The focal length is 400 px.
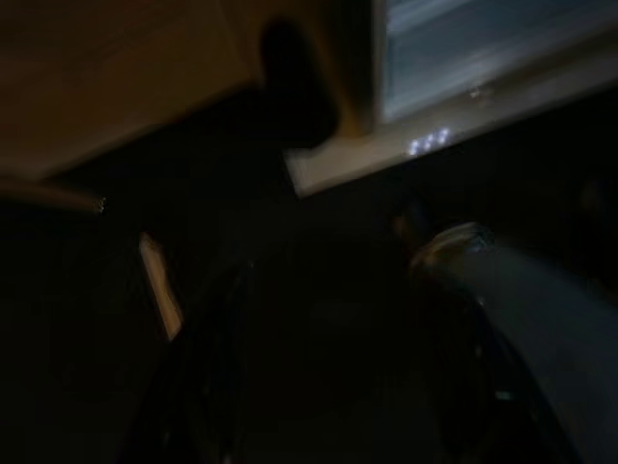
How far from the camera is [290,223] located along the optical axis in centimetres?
60.7

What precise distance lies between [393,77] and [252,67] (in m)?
0.25

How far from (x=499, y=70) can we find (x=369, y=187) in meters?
0.22

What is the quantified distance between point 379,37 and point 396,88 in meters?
0.16

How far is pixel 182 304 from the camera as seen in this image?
63.4cm

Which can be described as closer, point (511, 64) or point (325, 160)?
point (511, 64)

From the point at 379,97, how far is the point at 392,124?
117 mm

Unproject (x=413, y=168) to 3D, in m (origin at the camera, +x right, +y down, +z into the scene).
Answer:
(0.144, -0.089, 0.564)

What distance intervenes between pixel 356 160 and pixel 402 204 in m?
0.09

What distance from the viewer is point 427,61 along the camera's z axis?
1.442 ft

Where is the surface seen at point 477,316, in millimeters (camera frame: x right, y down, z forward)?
(33, 17, 79)

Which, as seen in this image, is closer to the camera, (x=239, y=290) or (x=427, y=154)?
(x=239, y=290)

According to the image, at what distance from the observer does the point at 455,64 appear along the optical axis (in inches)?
17.83

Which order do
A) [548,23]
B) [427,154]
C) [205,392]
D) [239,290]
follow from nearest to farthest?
[205,392] < [239,290] < [548,23] < [427,154]

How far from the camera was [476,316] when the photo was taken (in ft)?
0.26

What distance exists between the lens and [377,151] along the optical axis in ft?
1.89

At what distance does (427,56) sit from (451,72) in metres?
0.05

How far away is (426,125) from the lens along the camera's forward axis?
1.826ft

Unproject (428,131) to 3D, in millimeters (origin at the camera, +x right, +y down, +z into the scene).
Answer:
(163, -140, 556)

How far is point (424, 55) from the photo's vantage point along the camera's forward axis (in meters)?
0.42

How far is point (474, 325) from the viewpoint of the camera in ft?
0.25

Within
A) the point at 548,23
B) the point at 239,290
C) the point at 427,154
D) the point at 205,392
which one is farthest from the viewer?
the point at 427,154
